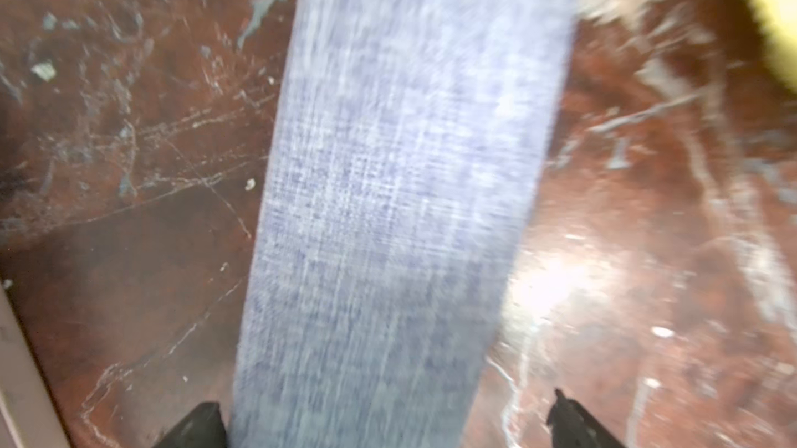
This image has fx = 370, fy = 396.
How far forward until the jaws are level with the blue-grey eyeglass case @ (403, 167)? The blue-grey eyeglass case @ (403, 167) is 1.1 cm ahead.
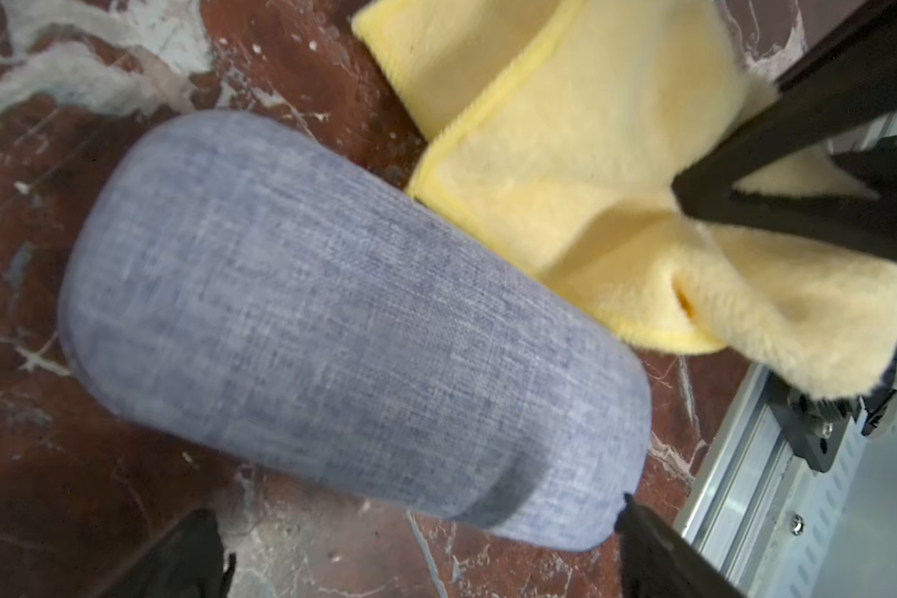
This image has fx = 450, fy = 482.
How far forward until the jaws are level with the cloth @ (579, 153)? The cloth @ (579, 153) is 5.7 cm ahead.
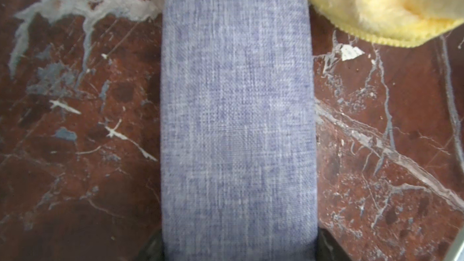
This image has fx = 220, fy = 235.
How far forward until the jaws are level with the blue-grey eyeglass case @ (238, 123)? The blue-grey eyeglass case @ (238, 123) is 0.7 cm ahead.
